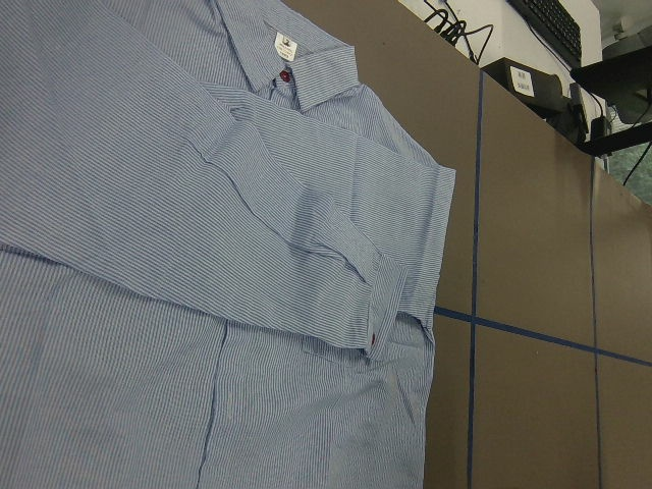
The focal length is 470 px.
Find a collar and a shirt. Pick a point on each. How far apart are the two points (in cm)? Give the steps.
Collar: pixel (324, 68), depth ≈ 52.2 cm
Shirt: pixel (191, 397), depth ≈ 38.3 cm
Difference in the image plane ≈ 33.6 cm
Depth difference = 52.2 - 38.3 = 13.9 cm
Total distance = sqrt(difference in the image plane^2 + depth difference^2) = sqrt(33.6^2 + 13.9^2) = 36.4 cm
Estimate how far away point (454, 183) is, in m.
0.67
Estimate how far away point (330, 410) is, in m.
0.47
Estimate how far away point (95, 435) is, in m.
0.34
